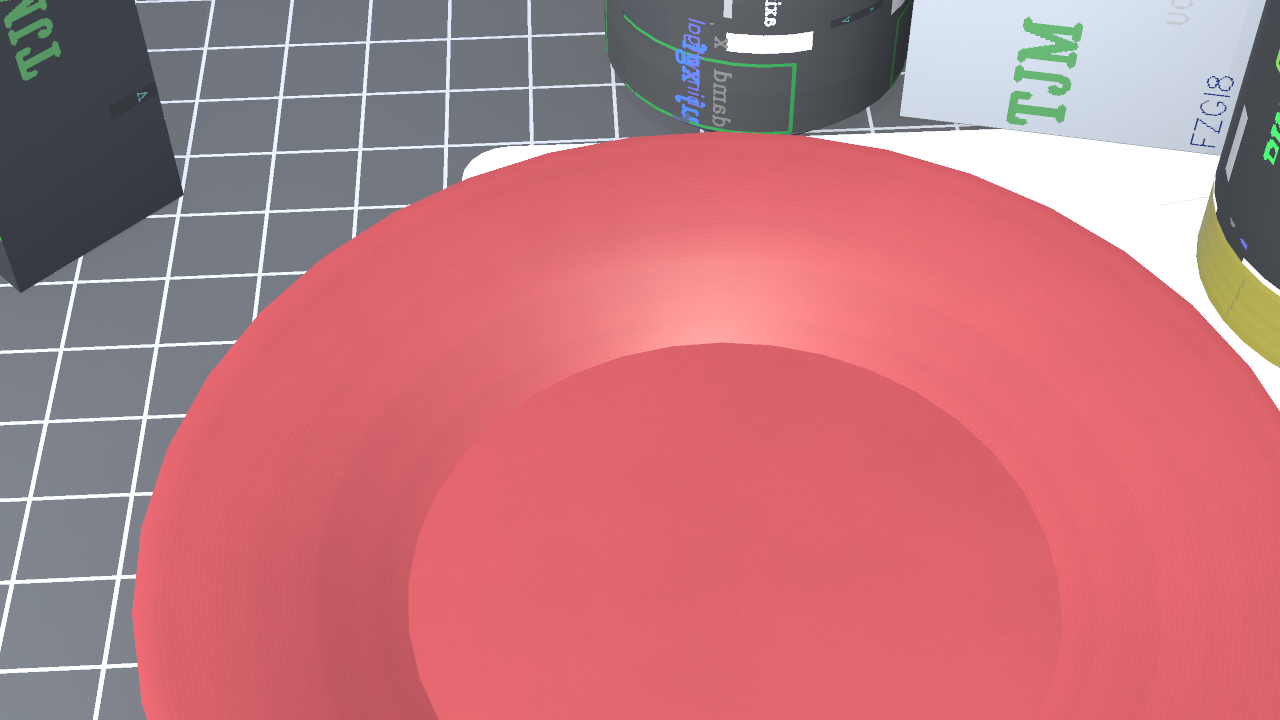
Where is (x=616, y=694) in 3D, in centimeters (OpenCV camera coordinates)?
(-0.4, 5.1, 28.5)

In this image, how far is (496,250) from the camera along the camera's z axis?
0.335 meters

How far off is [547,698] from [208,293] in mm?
112

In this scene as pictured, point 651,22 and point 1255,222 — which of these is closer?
point 1255,222

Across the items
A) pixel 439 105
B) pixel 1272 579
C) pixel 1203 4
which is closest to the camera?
pixel 1272 579

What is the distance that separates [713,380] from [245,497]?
0.272ft

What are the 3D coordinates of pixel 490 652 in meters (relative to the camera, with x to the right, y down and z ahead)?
(-0.023, 0.045, 0.290)

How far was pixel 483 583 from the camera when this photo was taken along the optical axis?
11.77 inches

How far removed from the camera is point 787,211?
0.342 m

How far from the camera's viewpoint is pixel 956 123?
0.380 m

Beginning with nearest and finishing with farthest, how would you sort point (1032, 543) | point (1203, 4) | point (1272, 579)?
point (1272, 579) → point (1032, 543) → point (1203, 4)

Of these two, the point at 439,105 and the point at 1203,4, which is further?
the point at 439,105

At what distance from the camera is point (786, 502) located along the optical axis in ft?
1.015

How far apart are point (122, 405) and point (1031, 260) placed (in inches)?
6.35

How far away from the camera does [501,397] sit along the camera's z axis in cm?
32.4

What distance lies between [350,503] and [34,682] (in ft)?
0.182

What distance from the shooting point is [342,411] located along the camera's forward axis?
31.3 centimetres

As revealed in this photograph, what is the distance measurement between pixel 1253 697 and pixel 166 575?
160mm

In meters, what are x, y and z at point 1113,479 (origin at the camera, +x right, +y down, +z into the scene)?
(0.077, 0.019, 0.305)

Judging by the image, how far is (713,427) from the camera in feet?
1.051

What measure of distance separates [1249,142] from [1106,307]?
0.121ft

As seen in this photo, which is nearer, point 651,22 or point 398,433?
point 398,433

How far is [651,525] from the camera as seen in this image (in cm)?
30.6
